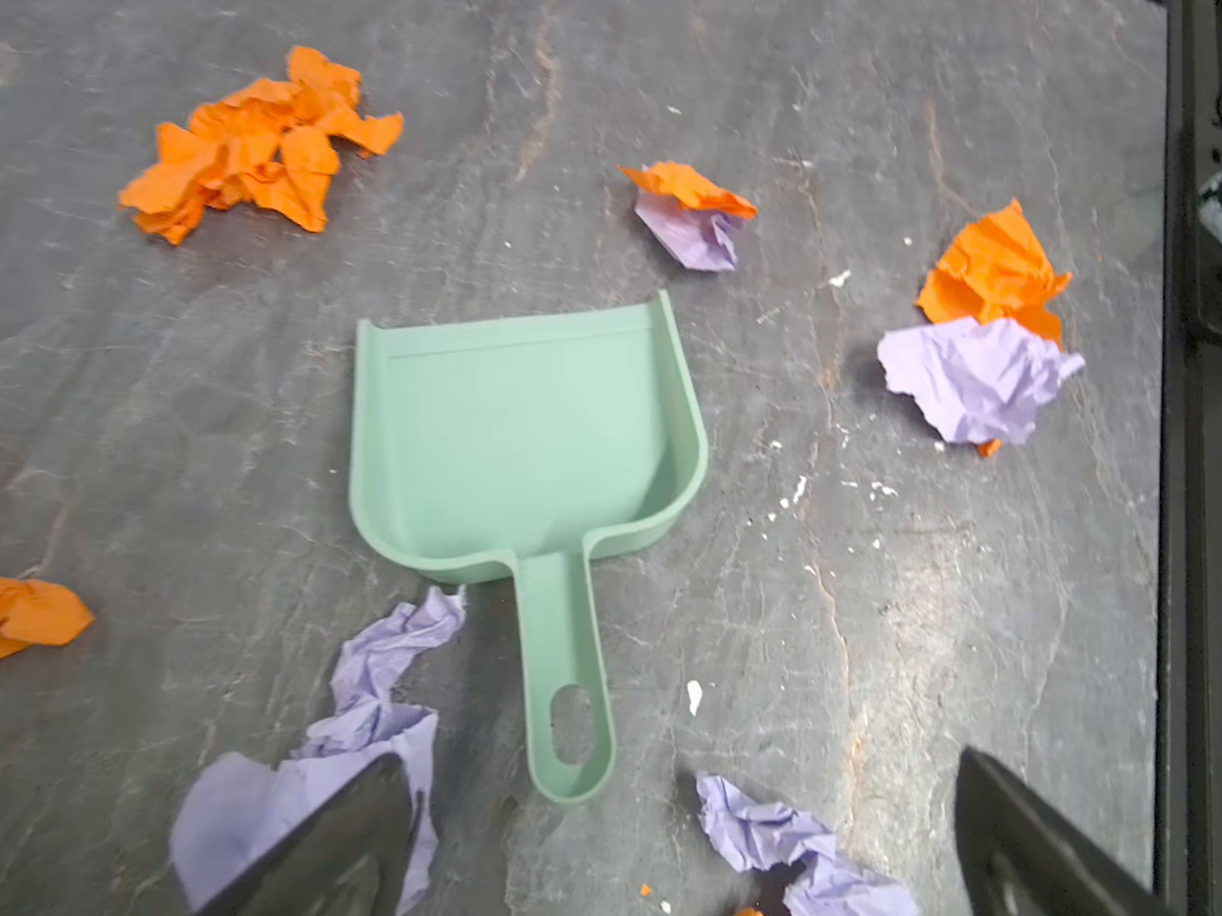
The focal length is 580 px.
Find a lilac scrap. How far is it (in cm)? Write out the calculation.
Position in the image: (979, 376)
Opposite edges: (886, 379), (1063, 382)
Span in the image = sqrt((1063 - 886)^2 + (382 - 379)^2) = 177 px
Actual span: about 8.3 cm
Depth = focal length * actual span / span in the image = 580 * 8.3 / 177 = 27.2 cm
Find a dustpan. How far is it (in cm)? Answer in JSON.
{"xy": [528, 429], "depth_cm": 26.7}
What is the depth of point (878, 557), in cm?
26.4
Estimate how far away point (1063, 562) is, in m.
0.28
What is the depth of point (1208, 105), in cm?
43.1
